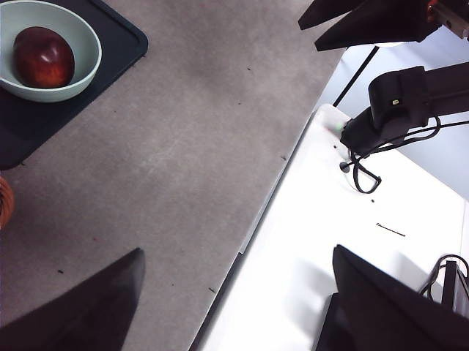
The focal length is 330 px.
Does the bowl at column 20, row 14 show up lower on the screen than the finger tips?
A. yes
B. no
B. no
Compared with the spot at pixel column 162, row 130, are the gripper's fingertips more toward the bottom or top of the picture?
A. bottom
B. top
A. bottom
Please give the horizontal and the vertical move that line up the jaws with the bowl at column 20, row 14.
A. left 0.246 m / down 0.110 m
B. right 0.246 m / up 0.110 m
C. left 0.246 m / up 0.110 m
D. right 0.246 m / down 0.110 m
C. left 0.246 m / up 0.110 m
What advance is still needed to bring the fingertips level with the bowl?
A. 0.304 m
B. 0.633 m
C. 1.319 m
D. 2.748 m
A. 0.304 m
